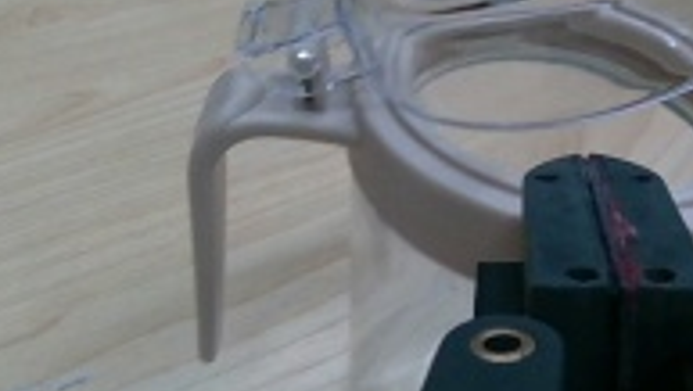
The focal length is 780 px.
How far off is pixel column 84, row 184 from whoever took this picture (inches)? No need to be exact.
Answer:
approx. 10 in
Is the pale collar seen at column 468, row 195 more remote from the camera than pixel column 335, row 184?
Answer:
no
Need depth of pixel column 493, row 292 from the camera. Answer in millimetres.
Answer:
approx. 87 mm
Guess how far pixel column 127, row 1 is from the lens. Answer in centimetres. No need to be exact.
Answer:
approx. 34 cm
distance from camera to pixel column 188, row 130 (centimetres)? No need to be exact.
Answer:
approx. 28 cm
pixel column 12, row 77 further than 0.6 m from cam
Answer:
no
